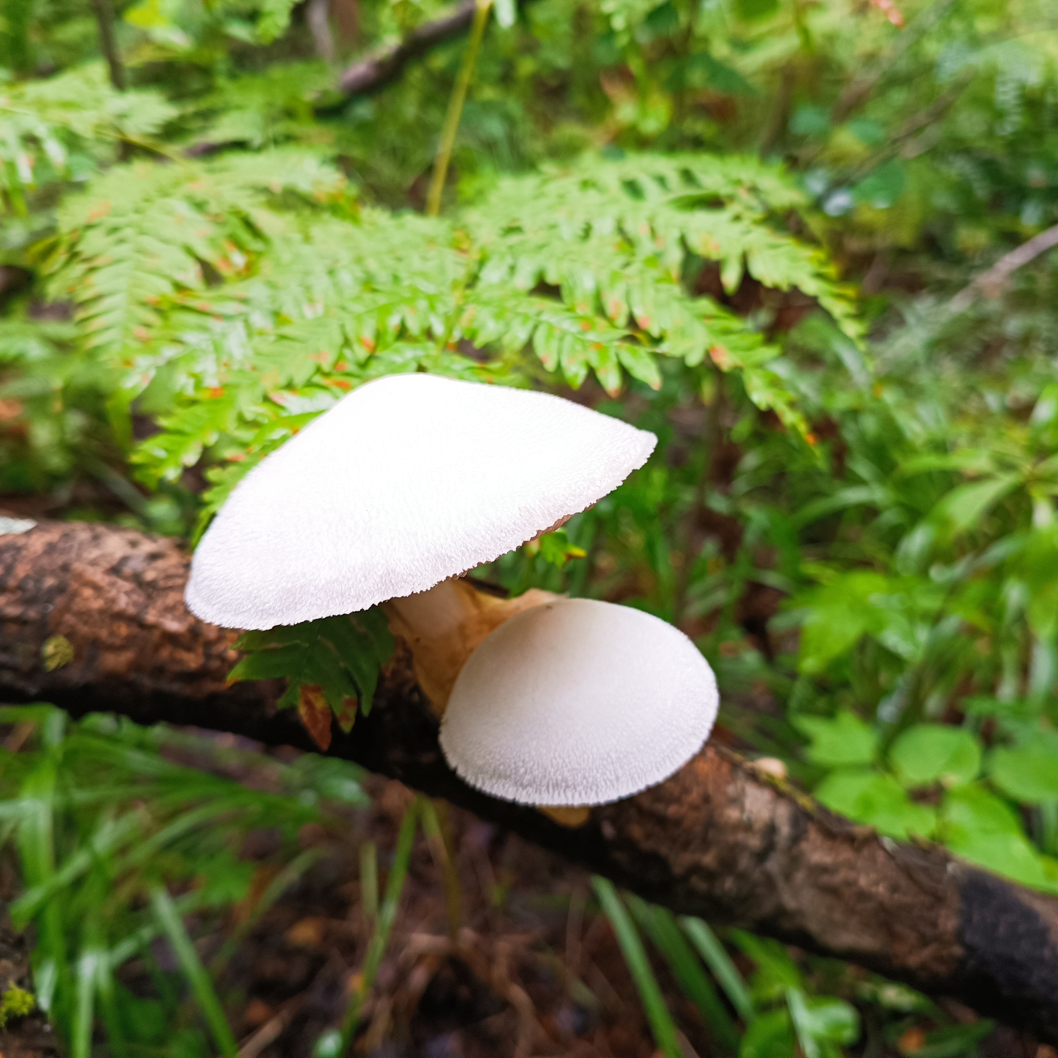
real length of the large white mushroom cap seen at [401, 497]? Report lengths in millimetres. Answer in a sentence.
The object referred to as the large white mushroom cap seen at [401, 497] is roughly 82 mm long.
how far away is the green leaf seen at [321, 656] from the camera in this shot
Report lengths in millimetres. Answer in a sentence.
The distance between the camera and the green leaf seen at [321, 656] comes out to 139 mm.
What depth would a depth sensor at the camera report for the broad green leaf seen at [875, 802]? Report lengths in millimetres. Answer in a sentence.
The depth at the broad green leaf seen at [875, 802] is 250 mm.
